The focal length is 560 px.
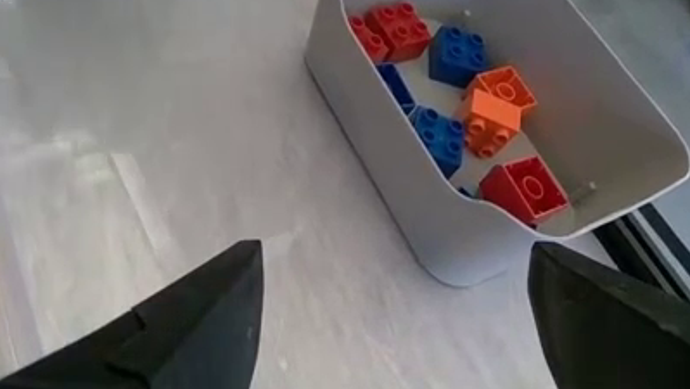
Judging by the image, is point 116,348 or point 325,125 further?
point 325,125

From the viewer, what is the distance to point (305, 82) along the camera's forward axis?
1.104 feet

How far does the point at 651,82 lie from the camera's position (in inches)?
79.25

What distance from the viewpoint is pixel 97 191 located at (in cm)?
26.1

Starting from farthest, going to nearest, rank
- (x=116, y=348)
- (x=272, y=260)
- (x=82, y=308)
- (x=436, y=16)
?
(x=436, y=16) > (x=272, y=260) > (x=82, y=308) > (x=116, y=348)

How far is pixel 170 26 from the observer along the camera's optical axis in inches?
12.69

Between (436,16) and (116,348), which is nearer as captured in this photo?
(116,348)

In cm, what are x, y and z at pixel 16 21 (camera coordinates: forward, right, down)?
(28.9, -17.3, -9.1)

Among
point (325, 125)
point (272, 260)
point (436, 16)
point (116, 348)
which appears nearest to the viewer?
point (116, 348)

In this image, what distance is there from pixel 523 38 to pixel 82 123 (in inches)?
10.42

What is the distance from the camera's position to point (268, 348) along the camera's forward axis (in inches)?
9.95

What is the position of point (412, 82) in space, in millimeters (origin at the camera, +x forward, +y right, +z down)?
(361, 43, -73)

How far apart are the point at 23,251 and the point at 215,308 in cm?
19.9

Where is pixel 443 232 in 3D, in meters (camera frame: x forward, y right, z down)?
(0.272, 0.047, 0.018)

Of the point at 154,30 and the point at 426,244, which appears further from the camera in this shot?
the point at 154,30

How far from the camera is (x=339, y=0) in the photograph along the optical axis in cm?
28.4

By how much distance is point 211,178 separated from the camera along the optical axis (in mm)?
284

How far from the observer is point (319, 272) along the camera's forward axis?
11.02 inches

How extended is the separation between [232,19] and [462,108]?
15.1 cm

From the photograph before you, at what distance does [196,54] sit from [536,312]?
26.7 centimetres

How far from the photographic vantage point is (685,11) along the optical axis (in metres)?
2.372

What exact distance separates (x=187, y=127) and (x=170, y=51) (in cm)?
5.2

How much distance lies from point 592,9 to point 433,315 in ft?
7.126
